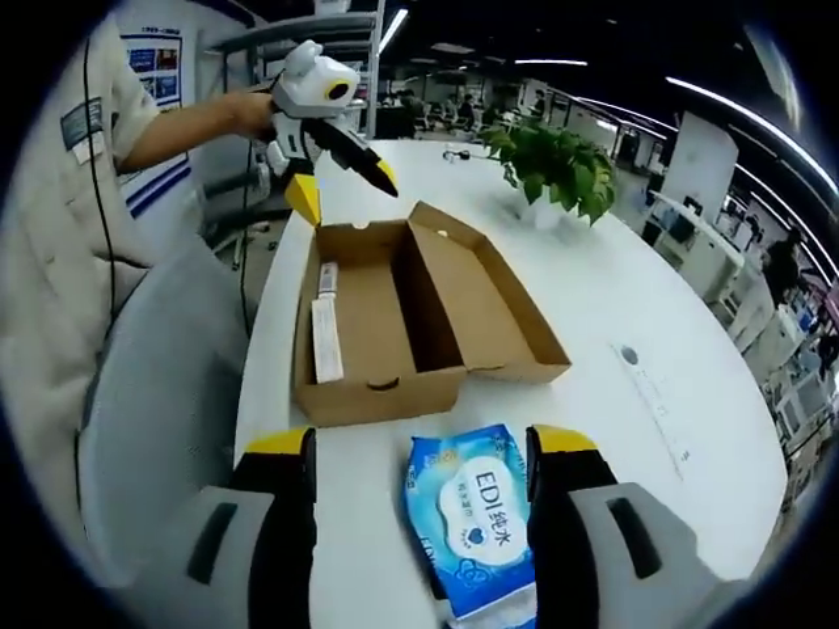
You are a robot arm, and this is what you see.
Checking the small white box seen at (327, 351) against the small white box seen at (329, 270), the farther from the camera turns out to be the small white box seen at (329, 270).
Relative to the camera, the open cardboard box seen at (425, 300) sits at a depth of 0.348 m.
